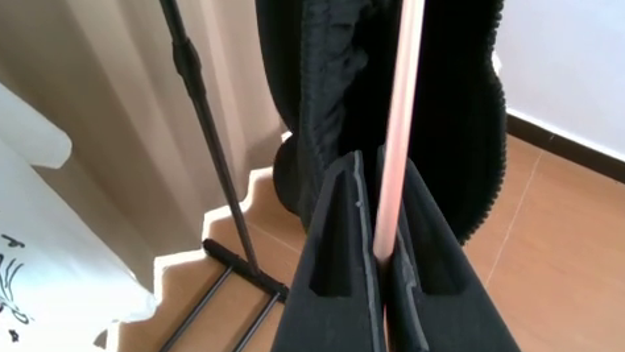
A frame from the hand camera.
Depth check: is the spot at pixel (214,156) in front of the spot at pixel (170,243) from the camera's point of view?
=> yes
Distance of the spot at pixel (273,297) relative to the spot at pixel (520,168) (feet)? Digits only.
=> 3.4
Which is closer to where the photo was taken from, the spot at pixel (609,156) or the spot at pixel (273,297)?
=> spot at pixel (273,297)
